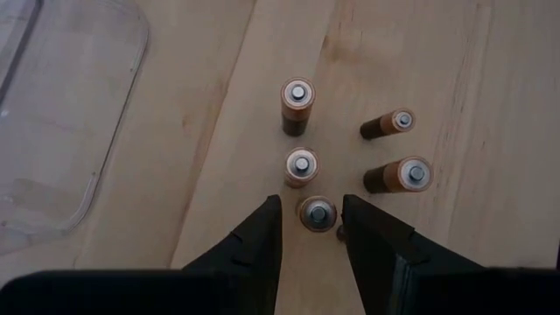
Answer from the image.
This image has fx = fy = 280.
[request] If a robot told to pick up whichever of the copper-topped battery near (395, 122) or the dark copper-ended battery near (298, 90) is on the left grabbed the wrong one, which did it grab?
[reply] the copper-topped battery
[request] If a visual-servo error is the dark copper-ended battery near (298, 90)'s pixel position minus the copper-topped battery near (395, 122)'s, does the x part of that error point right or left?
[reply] left
